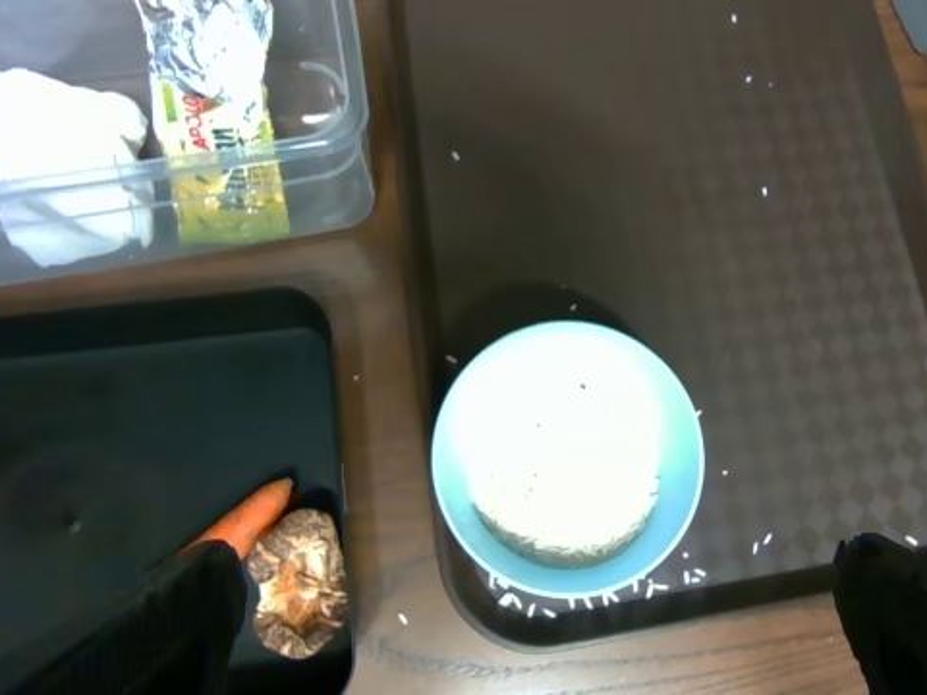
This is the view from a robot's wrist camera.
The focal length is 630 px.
If you faced the camera, which of your ears, left or right, would be farther from the dark brown serving tray at (667, 186)? Return JSON.
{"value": "right"}
If this photo is mirrored horizontally, which side of the tissue at (55, 128) will the carrot at (255, 514) be on, left or right? Return JSON.
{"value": "left"}
If this photo were rotated a quarter turn counterclockwise, would the tissue at (55, 128) end up below or above the carrot at (255, 514)? Return JSON.
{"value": "below"}
Plotting raw top-origin pixel (x, y) centers on a standard y-up chart, which point sits nearer the chart's top, the carrot at (255, 514) or the tissue at (55, 128)? Return JSON.
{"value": "the carrot"}
Which is safer from a crop that removes the bottom part of the photo, the carrot at (255, 514) or the tissue at (55, 128)? Return JSON.
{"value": "the tissue"}
